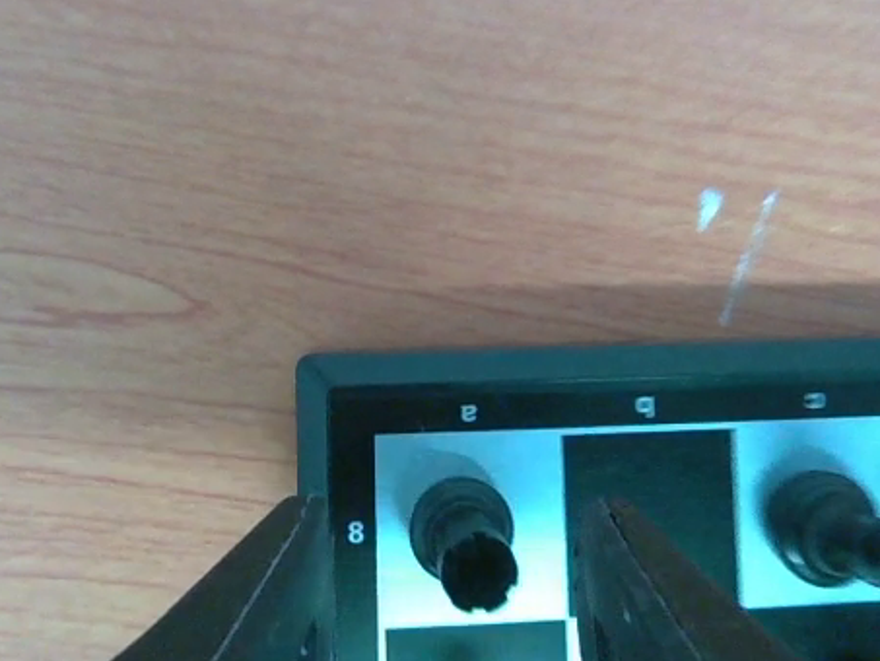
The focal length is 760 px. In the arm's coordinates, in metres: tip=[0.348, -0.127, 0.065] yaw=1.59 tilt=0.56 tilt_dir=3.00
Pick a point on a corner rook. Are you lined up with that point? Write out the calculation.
Corner rook: pixel (463, 543)
Spot straight below the gripper: (445, 520)
Offset right in the image ≈ 0.003 m
Offset up in the image ≈ -0.002 m
Image right, in the arm's axes = (cos(yaw), sin(yaw)) = (cos(1.59), sin(1.59)) = (-0.019, 1.000)
Image up, in the arm's axes = (-sin(yaw), cos(yaw)) = (-1.000, -0.019)
Move = offset right · image right + offset up · image up = 0.003 · (-0.019, 1.000) + (-0.002) · (-1.000, -0.019) = (0.002, 0.003) m
New position = tip + move = (0.348, -0.127) + (0.002, 0.003) = (0.350, -0.124) m
Distance to move = √(0.002² + 0.003²) = 0.004 m
Lined up (within 0.02 m)? 0.004 < 0.02, so yes
